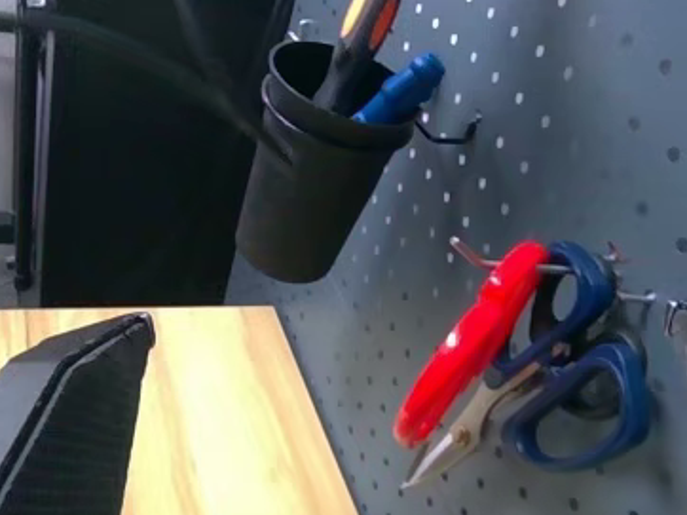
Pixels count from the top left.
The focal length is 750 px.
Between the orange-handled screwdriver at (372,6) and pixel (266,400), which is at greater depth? I'd go with pixel (266,400).
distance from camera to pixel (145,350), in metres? Maybe 0.104 metres.
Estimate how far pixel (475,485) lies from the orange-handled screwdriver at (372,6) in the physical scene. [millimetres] About 243 millimetres apart.
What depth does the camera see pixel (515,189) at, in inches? About 14.0 inches from the camera.
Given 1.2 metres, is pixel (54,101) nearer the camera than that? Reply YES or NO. YES
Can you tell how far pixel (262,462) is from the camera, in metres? It's roughly 0.524 metres from the lens.
